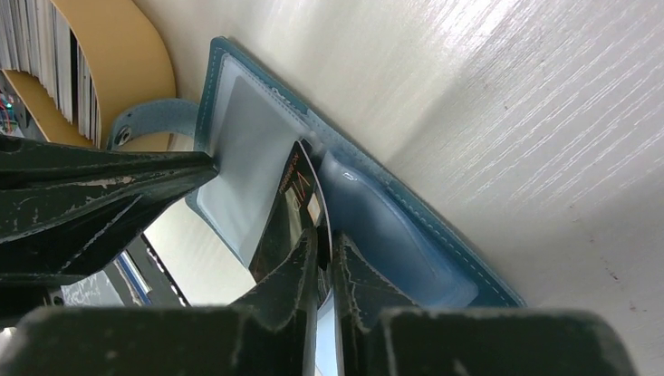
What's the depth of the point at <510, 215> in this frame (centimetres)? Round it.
11 cm
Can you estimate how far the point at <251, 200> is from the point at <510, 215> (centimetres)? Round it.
11 cm
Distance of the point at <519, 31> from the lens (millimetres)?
98 mm
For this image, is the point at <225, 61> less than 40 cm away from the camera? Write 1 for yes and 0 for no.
1
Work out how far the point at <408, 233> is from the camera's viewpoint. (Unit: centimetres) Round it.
13 cm
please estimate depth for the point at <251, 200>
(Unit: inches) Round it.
7 in
